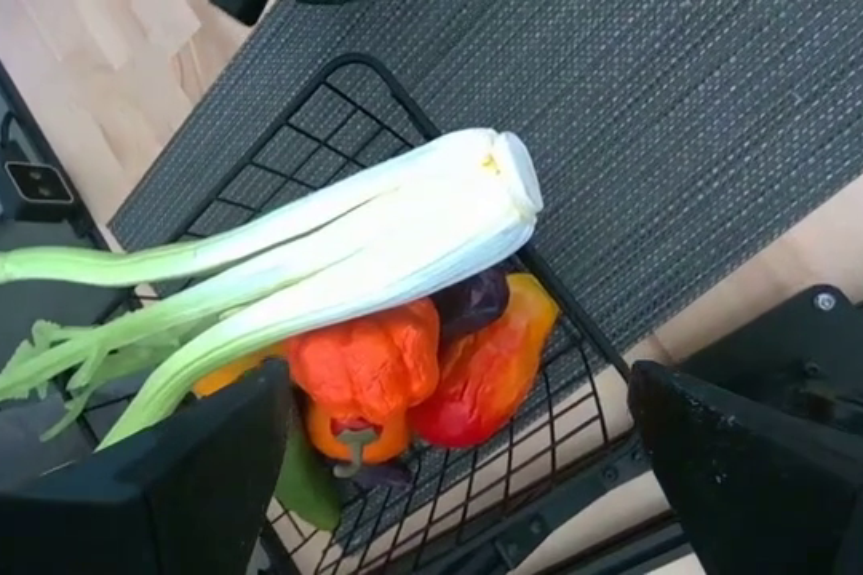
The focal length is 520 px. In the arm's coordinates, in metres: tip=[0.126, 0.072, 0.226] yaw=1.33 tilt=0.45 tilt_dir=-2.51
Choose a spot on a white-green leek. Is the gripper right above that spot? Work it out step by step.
White-green leek: at (344, 224)
Spot straight below the gripper: (567, 292)
Gap right in the picture ≈ -0.075 m
Gap up in the picture ≈ 0.038 m
Picture right, in the arm's axes = (cos(yaw), sin(yaw)) = (cos(1.33), sin(1.33)) = (0.238, 0.971)
Picture up, in the arm's axes = (-sin(yaw), cos(yaw)) = (-0.971, 0.238)
Move = gap right × picture right + gap up × picture up = -0.075 × (0.238, 0.971) + 0.038 × (-0.971, 0.238) = (-0.055, -0.064) m
Target = tip + move = (0.126, 0.072) + (-0.055, -0.064) = (0.071, 0.008) m
Distance to move = √((-0.055)² + (-0.064)²) = 0.084 m
Lined up (within 0.02 m)? 0.084 ≥ 0.02, so no
